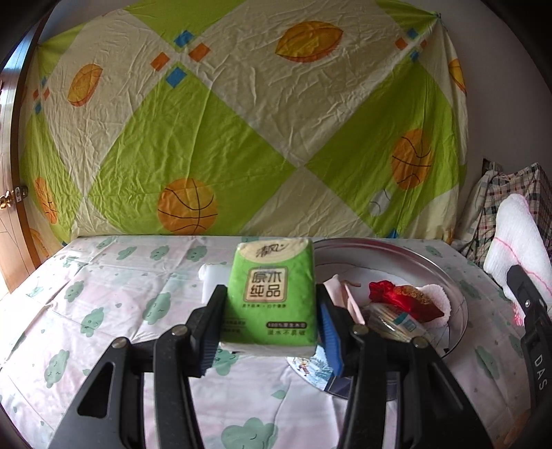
Judging sizes from this photo as if everything were the same distance away, would you underestimate or overestimate the size of the green tissue pack at (271, 303) relative to the red pouch at (407, 298)?
A) underestimate
B) overestimate
B) overestimate
Numbering the items starting from the image's right edge, which gets number 1, the green tissue pack at (271, 303) or the red pouch at (407, 298)?
A) the red pouch
B) the green tissue pack
A) the red pouch
If the green tissue pack at (271, 303) were mistakenly moved to exactly where the red pouch at (407, 298) is, would it shift to the right or left?
A) left
B) right
B) right
